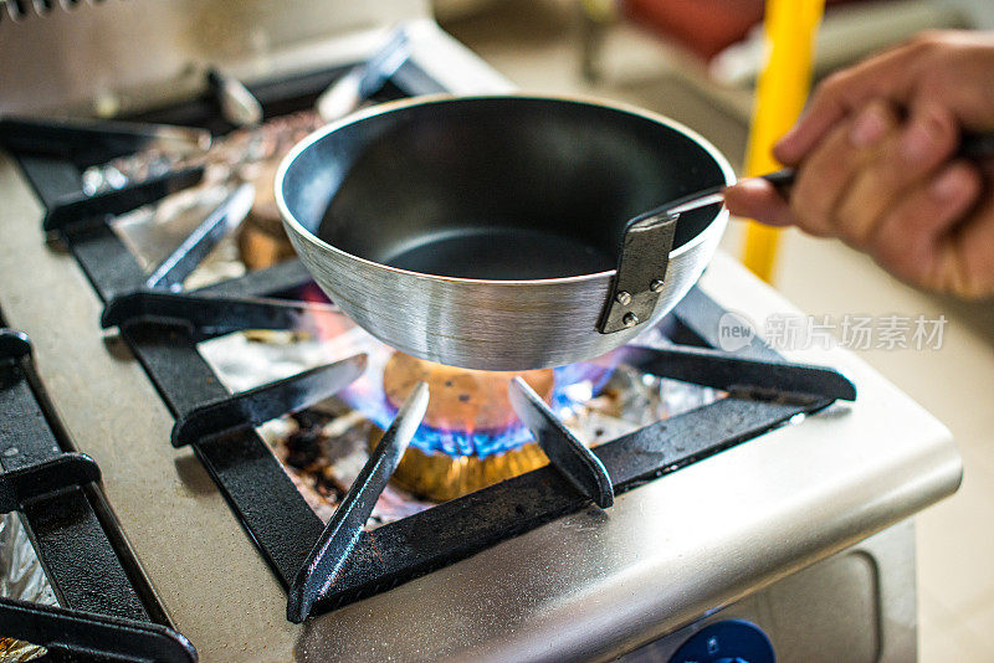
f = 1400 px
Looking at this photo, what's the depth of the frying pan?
0.697 metres

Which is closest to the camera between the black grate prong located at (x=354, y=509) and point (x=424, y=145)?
the black grate prong located at (x=354, y=509)

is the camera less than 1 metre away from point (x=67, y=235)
yep

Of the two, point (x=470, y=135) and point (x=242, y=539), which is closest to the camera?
point (x=242, y=539)

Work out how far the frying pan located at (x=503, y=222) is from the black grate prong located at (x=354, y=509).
0.207 metres

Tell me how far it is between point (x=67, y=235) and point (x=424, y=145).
0.194 metres

